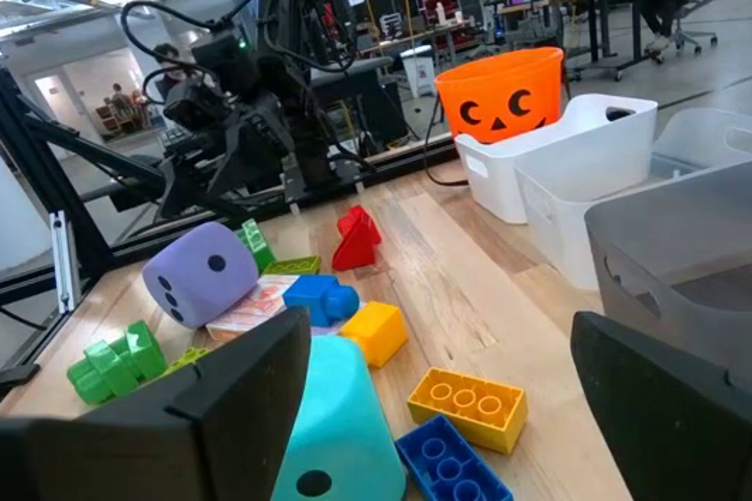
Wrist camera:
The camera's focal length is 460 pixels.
Suppose the blue brick @ (450, 473) is moved to where the die @ (199, 274) now sits. Which way does it go in the image, left or right?
Answer:
left
A rangefinder aimed at the die @ (199, 274) accidentally measured the blue brick @ (450, 473) instead. Is the resulting reading for the die @ (199, 274) too low or too high?
Answer:
too low
Rotate the picture 90 degrees clockwise. Does the die @ (199, 274) end up below or above the blue brick @ (450, 473)?
Answer:
above
For an observer way out past the blue brick @ (450, 473) and the yellow brick @ (376, 326), facing the camera, which would be the foreground object, the yellow brick @ (376, 326) or the blue brick @ (450, 473)?
Answer:
the yellow brick
Were the photo printed and hung upside down on a wall, which of the die @ (199, 274) or the blue brick @ (450, 473) would be seen nearer the floor?
Answer:
the die
